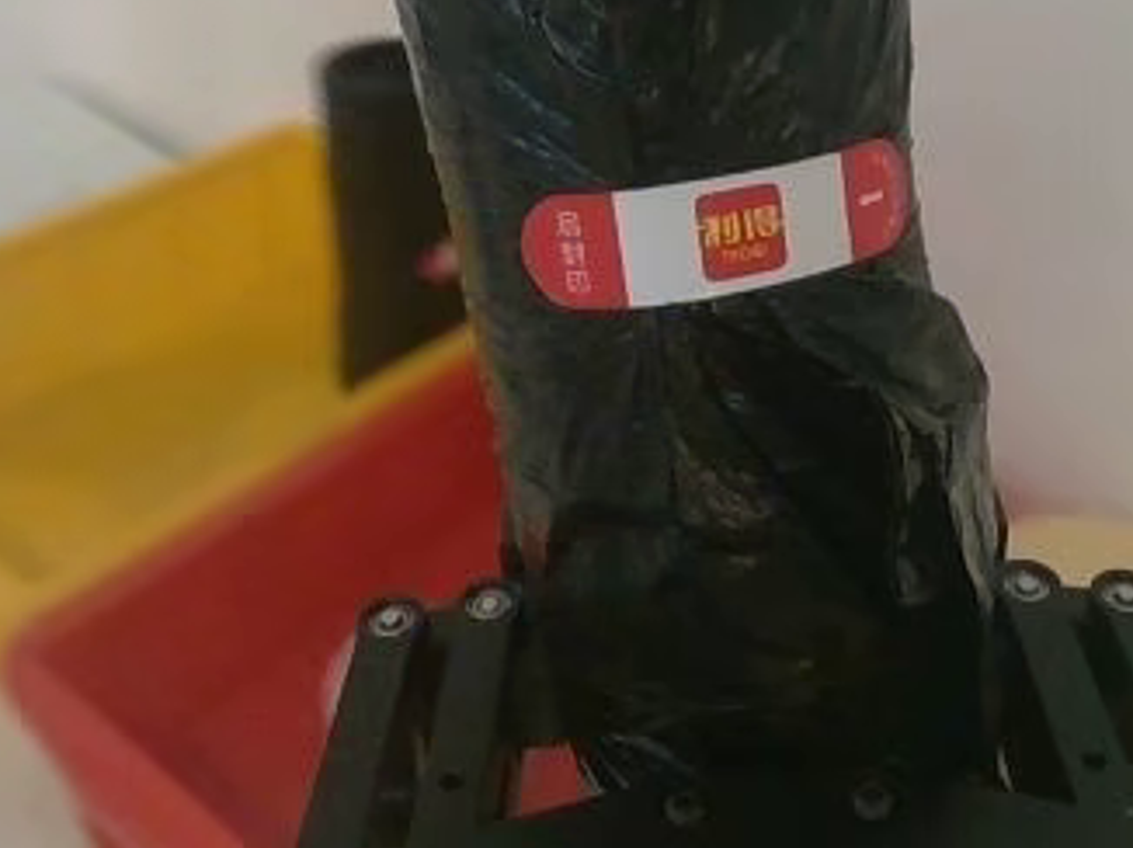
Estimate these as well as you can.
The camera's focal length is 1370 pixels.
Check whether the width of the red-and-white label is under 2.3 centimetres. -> Yep.
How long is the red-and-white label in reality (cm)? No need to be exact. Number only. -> 3
